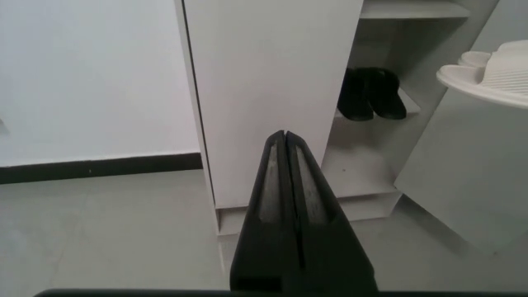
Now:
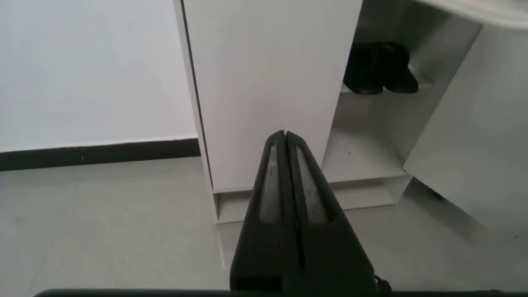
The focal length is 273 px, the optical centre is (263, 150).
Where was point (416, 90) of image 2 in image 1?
[404, 116]
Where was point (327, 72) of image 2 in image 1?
[320, 105]
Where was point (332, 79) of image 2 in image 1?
[326, 111]
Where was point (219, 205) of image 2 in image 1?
[220, 219]
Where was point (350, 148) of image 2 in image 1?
[344, 166]
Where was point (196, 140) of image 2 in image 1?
[199, 153]
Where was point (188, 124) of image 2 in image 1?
[191, 139]
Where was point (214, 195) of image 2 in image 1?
[216, 208]
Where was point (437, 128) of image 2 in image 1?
[424, 151]
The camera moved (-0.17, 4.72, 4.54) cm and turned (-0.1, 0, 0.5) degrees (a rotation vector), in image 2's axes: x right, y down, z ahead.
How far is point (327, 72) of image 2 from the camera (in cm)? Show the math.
Same point in image 1: (320, 105)
Lens distortion: small
With the camera's turn undone = (320, 105) rotated by (0.1, 0, -0.5) degrees = (320, 104)
Disparity in y = 104 - 72 = 32 px
Pixels from centre = 104 - 150 = -46 px
Depth = (focal length × move down - pixels from centre × move ahead) / disparity = (273 × 4.72 - (-46) × 4.54) / 32 = (1288.56 - (-208.84)) / 32 = 1497.4 / 32 = 46.8 cm
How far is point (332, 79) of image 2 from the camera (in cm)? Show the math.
Same point in image 1: (326, 111)
Lens distortion: small
With the camera's turn undone = (326, 111) rotated by (0.1, 0, -0.5) degrees = (326, 110)
Disparity in y = 110 - 79 = 31 px
Pixels from centre = 110 - 150 = -40 px
Depth = (focal length × move down - pixels from centre × move ahead) / disparity = (273 × 4.72 - (-40) × 4.54) / 31 = (1288.56 - (-181.6)) / 31 = 1470.16 / 31 = 47.4 cm
